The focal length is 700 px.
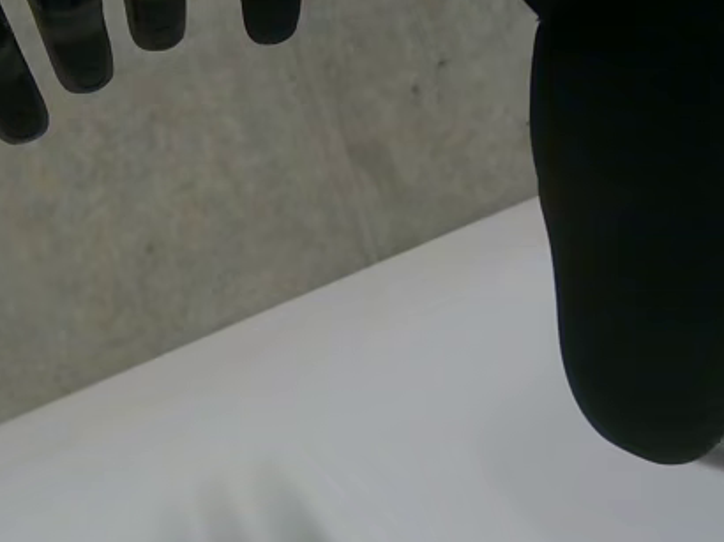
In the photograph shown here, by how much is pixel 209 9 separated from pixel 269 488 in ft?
1.521

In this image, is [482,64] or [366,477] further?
[482,64]

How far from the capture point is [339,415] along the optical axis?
1.353 ft

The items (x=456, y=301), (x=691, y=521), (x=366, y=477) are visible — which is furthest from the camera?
(x=456, y=301)

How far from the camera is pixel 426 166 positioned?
0.733m

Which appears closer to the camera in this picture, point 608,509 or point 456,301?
point 608,509

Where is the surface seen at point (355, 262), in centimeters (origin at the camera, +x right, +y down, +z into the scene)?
(-0.8, -0.9, 72.0)

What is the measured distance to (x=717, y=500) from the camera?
24.9cm

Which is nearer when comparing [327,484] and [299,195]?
[327,484]

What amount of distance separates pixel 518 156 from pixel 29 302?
0.521m

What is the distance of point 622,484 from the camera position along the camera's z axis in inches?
10.74

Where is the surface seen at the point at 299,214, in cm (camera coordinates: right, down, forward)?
(-6.4, -5.6, 69.3)

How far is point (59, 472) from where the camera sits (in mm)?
468

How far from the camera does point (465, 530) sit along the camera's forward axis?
0.900 ft

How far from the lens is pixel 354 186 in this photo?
0.709 m

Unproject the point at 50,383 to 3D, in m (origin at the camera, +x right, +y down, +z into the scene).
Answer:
(-0.296, 0.107, 0.630)

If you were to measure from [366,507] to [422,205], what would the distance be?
1.526ft

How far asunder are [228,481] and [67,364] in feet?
1.082

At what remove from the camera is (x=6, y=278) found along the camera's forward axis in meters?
0.606

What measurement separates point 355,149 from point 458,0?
182 mm

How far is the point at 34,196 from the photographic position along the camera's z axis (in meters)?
0.606

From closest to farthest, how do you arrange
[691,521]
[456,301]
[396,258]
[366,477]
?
1. [691,521]
2. [366,477]
3. [456,301]
4. [396,258]

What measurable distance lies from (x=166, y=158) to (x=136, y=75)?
0.078 metres
